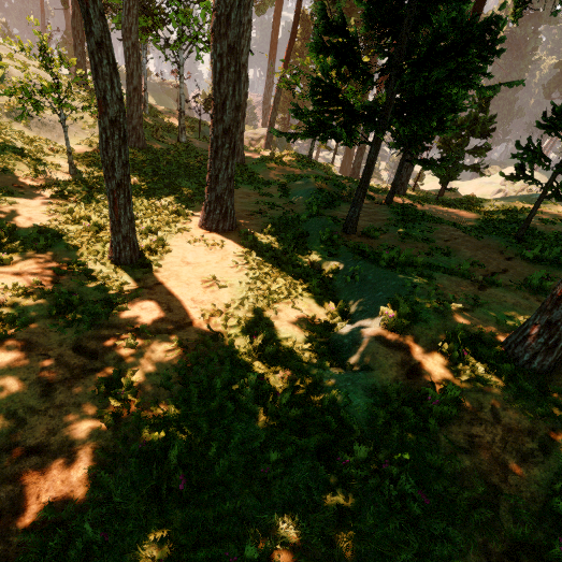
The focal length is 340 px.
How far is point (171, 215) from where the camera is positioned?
527 inches

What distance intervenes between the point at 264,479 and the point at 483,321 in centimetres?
569

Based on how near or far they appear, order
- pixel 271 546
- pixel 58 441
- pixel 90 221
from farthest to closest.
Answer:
1. pixel 90 221
2. pixel 58 441
3. pixel 271 546

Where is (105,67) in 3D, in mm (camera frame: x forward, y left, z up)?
(7345, 3671, 4443)

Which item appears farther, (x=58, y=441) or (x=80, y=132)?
(x=80, y=132)

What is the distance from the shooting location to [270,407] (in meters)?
5.61

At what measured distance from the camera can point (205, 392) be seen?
18.8 feet

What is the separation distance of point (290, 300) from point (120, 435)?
5.18m

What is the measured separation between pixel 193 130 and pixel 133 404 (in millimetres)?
31549

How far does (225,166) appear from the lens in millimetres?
11672

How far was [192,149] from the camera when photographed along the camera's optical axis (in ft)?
80.8

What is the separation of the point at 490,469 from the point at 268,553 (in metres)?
3.37

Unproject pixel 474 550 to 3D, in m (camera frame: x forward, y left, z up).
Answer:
(4.07, -2.35, -3.29)

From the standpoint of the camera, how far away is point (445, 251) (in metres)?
12.4

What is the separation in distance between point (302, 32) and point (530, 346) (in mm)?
64087

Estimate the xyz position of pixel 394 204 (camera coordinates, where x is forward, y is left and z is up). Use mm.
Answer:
(20156, -6484, 4308)

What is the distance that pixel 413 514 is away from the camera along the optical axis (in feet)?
14.1

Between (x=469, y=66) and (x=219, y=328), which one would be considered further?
(x=469, y=66)

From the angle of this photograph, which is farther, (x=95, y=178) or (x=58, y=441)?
(x=95, y=178)

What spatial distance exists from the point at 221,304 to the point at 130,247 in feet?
10.9

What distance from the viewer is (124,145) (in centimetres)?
830

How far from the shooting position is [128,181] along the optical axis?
8771mm

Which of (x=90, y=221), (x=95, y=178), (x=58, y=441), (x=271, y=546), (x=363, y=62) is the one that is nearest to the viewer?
(x=271, y=546)
